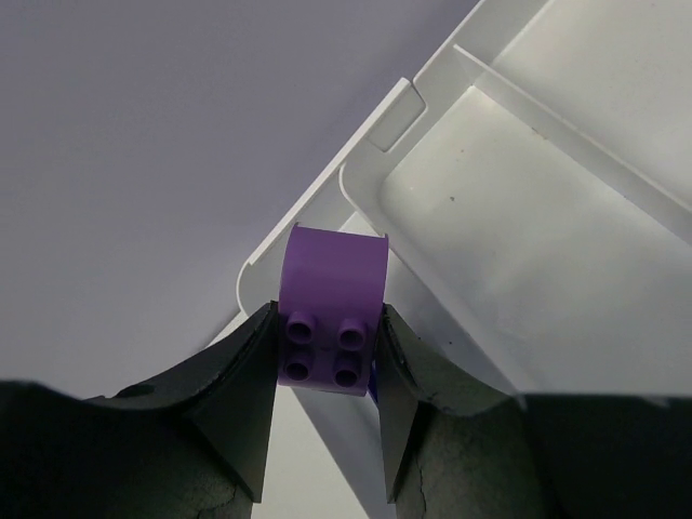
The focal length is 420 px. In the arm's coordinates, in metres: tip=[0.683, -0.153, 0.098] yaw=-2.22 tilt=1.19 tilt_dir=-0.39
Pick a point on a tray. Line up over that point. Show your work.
Tray: at (519, 227)
Going straight down, the gripper lands at: (327, 312)
Gap right in the image ~ 0.054 m
Gap up in the image ~ 0.042 m
Image right, in the arm's axes = (cos(yaw), sin(yaw)) = (cos(-2.22), sin(-2.22)) = (-0.605, -0.797)
Image up, in the arm's axes = (-sin(yaw), cos(yaw)) = (0.797, -0.605)
Move = gap right * image right + gap up * image up = 0.054 * (-0.605, -0.797) + 0.042 * (0.797, -0.605) = (0.001, -0.068) m
Goal = tip + move = (0.683, -0.153) + (0.001, -0.068) = (0.684, -0.221) m
Length of the move = sqrt(0.001**2 + (-0.068)**2) = 0.068 m
Lined up already (within 0.02 m)? 0.068 >= 0.02, so no
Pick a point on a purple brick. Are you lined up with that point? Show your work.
Purple brick: at (332, 308)
Going straight down, the gripper lands at: (327, 312)
Gap right in the image ~ 0.013 m
Gap up in the image ~ -0.002 m
Image right, in the arm's axes = (cos(yaw), sin(yaw)) = (cos(-2.22), sin(-2.22)) = (-0.605, -0.797)
Image up, in the arm's axes = (-sin(yaw), cos(yaw)) = (0.797, -0.605)
Move = gap right * image right + gap up * image up = 0.013 * (-0.605, -0.797) + (-0.002) * (0.797, -0.605) = (-0.009, -0.009) m
Goal = tip + move = (0.683, -0.153) + (-0.009, -0.009) = (0.674, -0.162) m
Length of the move = sqrt((-0.009)**2 + (-0.009)**2) = 0.013 m
Lined up (within 0.02 m)? 0.013 < 0.02, so yes
